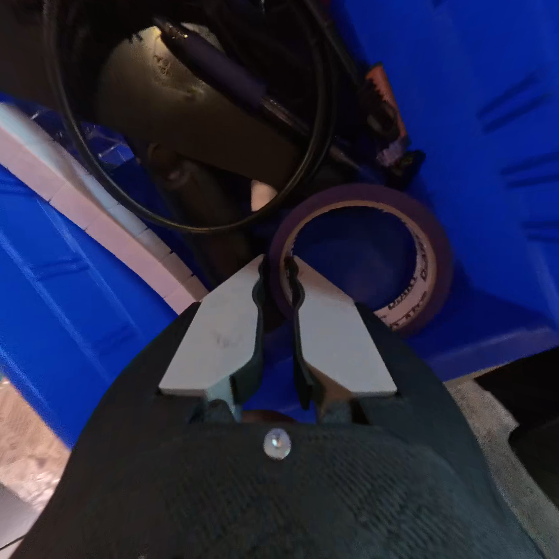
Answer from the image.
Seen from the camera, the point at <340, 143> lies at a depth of 5.2 inches.
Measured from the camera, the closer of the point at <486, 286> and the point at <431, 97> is the point at <431, 97>.
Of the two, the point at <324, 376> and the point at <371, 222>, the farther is the point at <371, 222>.
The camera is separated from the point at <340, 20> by 4.9 inches.
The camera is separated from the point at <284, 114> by 4.7 inches.
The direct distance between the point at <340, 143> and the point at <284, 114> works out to 1.4 inches.
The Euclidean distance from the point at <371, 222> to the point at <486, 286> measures 2.8 inches.
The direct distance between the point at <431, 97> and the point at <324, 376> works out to 4.9 inches.
